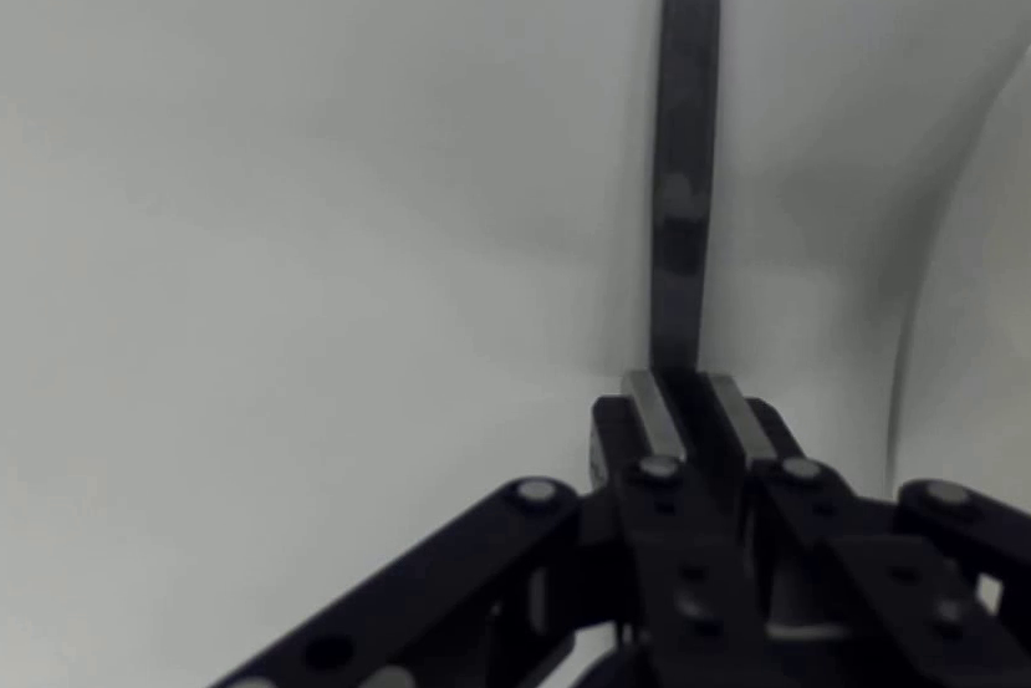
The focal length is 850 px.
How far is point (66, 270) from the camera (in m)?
0.17
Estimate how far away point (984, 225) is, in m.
0.14
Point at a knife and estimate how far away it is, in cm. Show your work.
Location: (687, 115)
Endpoints: (651, 150), (714, 153)
Apparent size = √((714 - 651)² + (153 - 150)²) = 63 px
Physical size ≈ 1.2 cm
Depth = focal length · physical size / apparent size = 850 · 1.2 / 63 = 16.2 cm
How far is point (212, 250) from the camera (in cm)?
17.4
